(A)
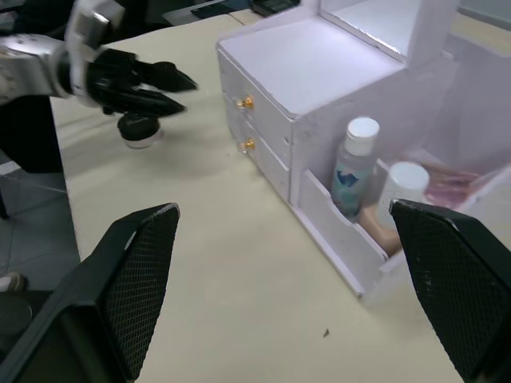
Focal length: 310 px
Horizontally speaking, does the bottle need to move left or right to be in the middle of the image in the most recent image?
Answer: Left
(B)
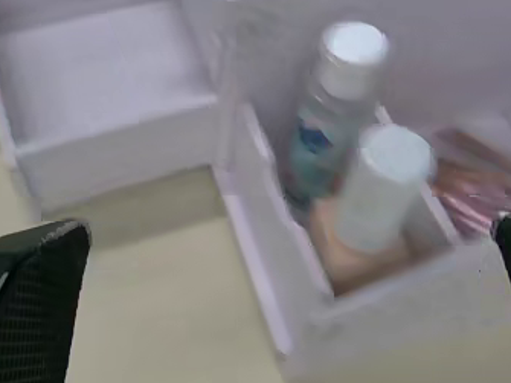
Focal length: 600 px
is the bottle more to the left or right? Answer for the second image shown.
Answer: Right
